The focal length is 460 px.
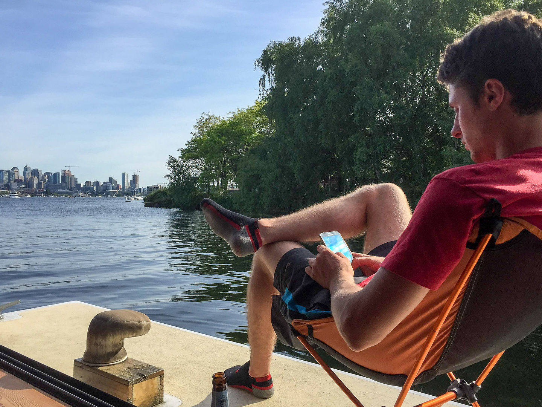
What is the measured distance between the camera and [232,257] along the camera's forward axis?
486 inches

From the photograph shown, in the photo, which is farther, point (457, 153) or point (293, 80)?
point (293, 80)

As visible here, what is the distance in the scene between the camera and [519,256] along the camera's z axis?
1035 millimetres

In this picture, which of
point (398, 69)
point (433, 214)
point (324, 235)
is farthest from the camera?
point (398, 69)

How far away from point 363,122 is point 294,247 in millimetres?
18153

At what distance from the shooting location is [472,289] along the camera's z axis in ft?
3.66

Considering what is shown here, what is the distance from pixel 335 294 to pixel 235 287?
688 centimetres

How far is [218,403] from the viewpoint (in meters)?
1.56

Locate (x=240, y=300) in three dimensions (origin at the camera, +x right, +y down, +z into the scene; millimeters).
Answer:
(-451, 1444, 6871)

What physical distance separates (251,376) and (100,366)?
708mm

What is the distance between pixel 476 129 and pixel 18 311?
4.01 m

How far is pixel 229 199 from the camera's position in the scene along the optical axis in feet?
127

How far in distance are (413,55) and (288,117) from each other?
6.80m

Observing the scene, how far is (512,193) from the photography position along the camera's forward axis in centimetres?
96

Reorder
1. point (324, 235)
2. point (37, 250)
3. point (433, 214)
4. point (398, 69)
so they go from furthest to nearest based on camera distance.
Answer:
1. point (398, 69)
2. point (37, 250)
3. point (324, 235)
4. point (433, 214)

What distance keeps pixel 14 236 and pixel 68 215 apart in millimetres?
20904

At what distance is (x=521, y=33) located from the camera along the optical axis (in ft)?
3.58

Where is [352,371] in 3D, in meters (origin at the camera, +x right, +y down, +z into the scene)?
(0.72, 1.50, 4.12)

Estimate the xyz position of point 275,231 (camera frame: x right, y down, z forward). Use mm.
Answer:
(17, 103, 1698)

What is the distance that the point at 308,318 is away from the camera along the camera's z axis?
132cm

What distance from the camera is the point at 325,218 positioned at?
1717 mm

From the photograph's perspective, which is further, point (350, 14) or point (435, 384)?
point (350, 14)

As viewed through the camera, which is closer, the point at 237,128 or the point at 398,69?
the point at 398,69
